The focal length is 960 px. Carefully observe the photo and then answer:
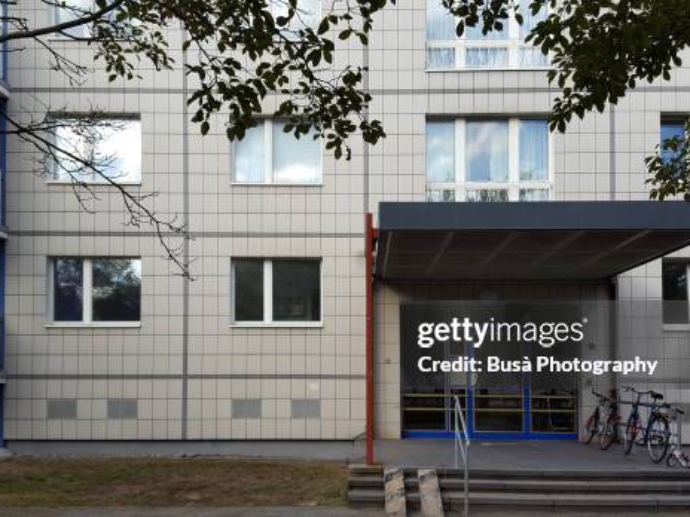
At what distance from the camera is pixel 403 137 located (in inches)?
694

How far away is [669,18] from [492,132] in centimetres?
795

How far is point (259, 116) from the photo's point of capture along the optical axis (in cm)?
1801

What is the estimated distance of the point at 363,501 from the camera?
12.6 m

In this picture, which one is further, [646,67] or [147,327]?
[147,327]

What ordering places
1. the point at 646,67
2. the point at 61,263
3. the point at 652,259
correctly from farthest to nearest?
the point at 61,263, the point at 652,259, the point at 646,67

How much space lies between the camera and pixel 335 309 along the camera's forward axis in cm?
1736

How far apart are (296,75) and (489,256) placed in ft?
19.1

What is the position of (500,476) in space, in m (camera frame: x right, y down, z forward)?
(2.13, 2.98, 13.21)

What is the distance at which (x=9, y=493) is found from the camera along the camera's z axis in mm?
12963

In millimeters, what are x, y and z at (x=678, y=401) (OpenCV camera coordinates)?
(5582, 2401, 16225)

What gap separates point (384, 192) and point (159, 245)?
13.8ft

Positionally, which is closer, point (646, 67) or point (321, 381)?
point (646, 67)

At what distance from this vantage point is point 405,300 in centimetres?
1752

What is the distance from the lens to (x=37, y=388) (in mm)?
17165

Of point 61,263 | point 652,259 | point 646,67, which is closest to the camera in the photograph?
point 646,67

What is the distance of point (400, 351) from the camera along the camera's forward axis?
687 inches

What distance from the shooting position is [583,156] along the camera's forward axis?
1761 centimetres

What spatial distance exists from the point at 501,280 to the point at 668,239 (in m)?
4.70

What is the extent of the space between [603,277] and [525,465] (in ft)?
15.9

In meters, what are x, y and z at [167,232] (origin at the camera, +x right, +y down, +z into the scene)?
(-3.21, -0.47, 17.28)

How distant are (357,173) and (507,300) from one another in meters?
3.56
